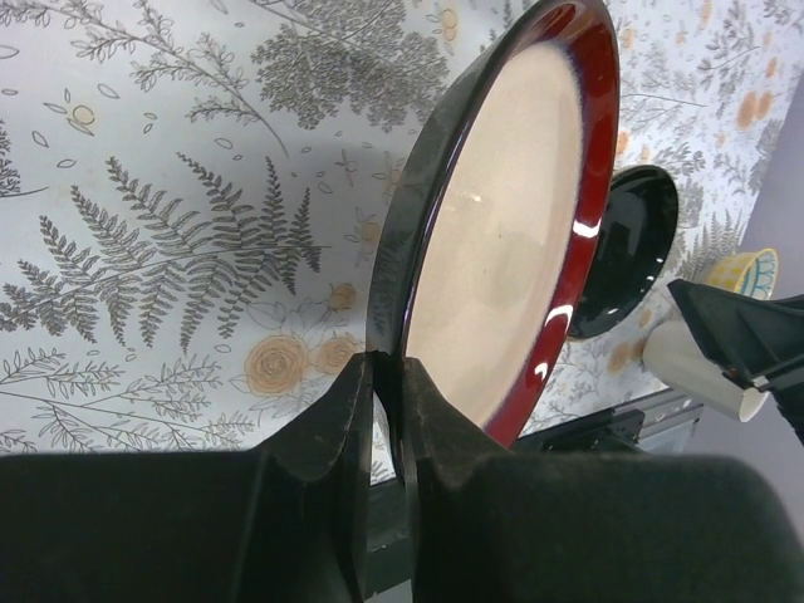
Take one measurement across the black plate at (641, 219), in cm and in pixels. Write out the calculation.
Actual size ≈ 14.3 cm
Edges: (608, 330), (655, 166)
Apparent size = sqrt((655 - 608)^2 + (330 - 166)^2) = 171 px
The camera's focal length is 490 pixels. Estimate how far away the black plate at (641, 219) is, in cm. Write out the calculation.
Distance from the camera = focal length * actual size / apparent size = 490 * 14.3 / 171 = 41.0 cm
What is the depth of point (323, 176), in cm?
27.4
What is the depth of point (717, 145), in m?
0.519
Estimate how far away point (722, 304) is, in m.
0.387
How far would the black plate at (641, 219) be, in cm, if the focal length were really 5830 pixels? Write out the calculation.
Distance from the camera = focal length * actual size / apparent size = 5830 * 14.3 / 171 = 487.5 cm
